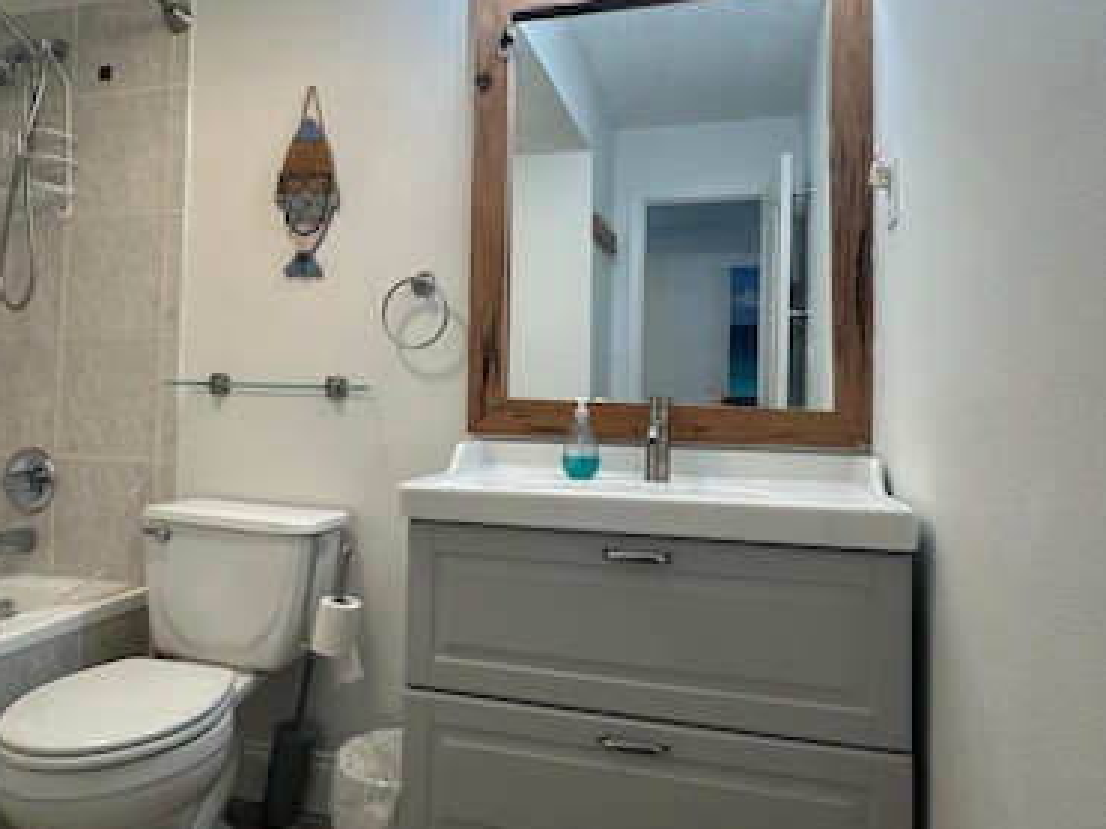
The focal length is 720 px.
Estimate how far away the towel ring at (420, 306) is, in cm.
184.4
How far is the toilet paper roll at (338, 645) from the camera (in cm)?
160.0
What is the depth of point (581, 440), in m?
1.61
